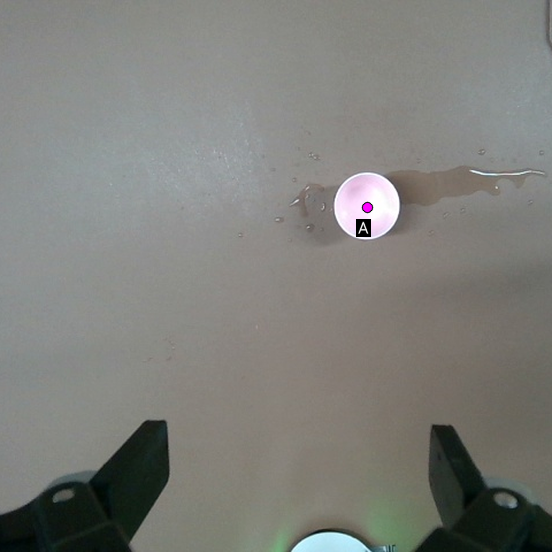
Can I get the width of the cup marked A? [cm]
8
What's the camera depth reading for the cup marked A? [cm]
56
